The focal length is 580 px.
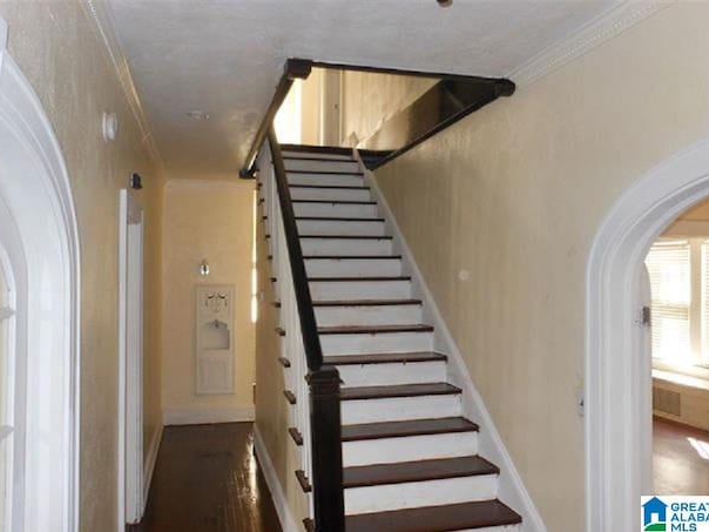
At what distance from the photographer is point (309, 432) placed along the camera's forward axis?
2.56 m

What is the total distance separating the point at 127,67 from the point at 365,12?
131cm

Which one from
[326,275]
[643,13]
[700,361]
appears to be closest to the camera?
[643,13]

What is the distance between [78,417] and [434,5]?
73.7 inches

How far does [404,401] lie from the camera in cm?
339

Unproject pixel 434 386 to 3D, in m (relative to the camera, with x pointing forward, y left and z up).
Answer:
(3.54, -0.49, -0.74)

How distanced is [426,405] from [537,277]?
45.0 inches

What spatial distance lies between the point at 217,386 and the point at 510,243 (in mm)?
4325

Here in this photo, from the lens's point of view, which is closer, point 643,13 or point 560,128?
point 643,13

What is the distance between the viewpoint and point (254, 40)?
2.47m

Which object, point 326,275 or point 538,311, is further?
point 326,275

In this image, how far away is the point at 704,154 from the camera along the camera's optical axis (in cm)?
179

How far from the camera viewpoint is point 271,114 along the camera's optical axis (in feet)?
11.7

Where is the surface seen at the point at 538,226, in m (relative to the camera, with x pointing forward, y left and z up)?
(2.71, -0.87, 0.19)

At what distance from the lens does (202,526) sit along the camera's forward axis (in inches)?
145

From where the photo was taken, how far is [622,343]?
2251 mm

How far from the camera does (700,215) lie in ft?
15.3

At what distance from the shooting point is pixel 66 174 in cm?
170

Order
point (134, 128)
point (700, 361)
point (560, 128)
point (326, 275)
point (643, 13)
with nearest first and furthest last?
point (643, 13) → point (560, 128) → point (134, 128) → point (326, 275) → point (700, 361)

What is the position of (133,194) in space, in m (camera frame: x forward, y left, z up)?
(3.55, 1.36, 0.44)

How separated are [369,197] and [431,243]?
1.30m

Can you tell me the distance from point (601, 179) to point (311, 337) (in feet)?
4.44

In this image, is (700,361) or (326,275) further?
(700,361)
